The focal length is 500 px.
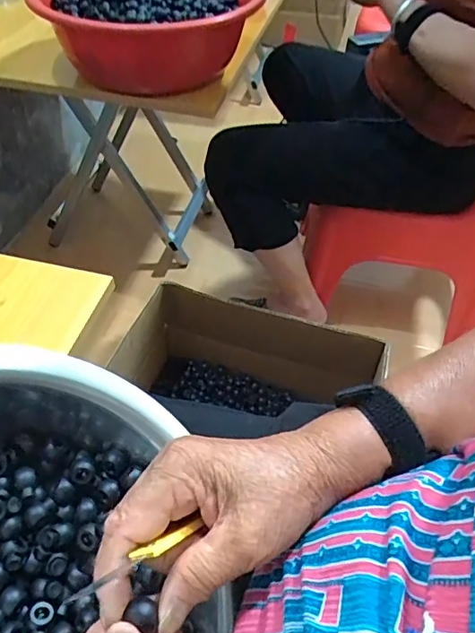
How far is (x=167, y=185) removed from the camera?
1357mm

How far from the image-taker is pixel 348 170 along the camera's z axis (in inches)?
36.54

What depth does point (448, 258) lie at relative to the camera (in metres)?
0.972

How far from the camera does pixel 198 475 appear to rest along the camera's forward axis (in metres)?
0.239

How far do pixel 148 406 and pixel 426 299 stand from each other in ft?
3.382

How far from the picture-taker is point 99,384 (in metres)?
0.332

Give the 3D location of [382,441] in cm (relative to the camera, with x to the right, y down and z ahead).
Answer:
(7.8, 6.8, 27.4)

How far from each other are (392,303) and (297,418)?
944mm

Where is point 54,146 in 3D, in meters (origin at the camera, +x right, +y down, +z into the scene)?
(-0.509, -0.469, 1.395)

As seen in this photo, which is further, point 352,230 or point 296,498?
point 352,230

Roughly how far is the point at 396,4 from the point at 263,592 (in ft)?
2.549

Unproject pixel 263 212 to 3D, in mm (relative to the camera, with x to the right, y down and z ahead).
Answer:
(46, -183, 898)

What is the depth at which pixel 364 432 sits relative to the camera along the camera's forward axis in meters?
0.277

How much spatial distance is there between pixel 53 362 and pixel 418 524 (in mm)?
229

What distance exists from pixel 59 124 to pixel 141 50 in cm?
78.8

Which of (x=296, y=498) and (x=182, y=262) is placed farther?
(x=182, y=262)

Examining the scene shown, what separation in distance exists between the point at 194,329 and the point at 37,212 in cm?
83.3

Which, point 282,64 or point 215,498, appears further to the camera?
point 282,64

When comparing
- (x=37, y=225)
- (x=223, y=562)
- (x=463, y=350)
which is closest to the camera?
(x=223, y=562)

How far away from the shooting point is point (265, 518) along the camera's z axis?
23.9cm

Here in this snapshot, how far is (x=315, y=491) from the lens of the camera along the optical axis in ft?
0.845

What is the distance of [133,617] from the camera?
0.228 meters

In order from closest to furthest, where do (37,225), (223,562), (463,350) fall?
1. (223,562)
2. (463,350)
3. (37,225)
